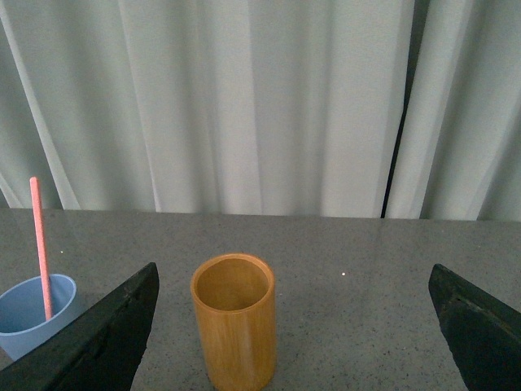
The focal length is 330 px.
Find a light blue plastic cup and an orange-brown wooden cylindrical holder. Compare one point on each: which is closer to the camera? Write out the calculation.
Light blue plastic cup: pixel (32, 314), depth: about 36.4 cm
Orange-brown wooden cylindrical holder: pixel (234, 322), depth: about 28.1 cm
Comparison: 28.1 < 36.4
Closer to the camera: orange-brown wooden cylindrical holder
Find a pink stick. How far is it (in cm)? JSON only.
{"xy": [39, 247], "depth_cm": 34.7}
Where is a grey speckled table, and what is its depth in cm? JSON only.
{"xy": [358, 286], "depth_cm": 47.8}
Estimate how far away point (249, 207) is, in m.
0.648
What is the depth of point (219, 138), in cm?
58.9
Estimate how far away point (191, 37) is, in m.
0.512
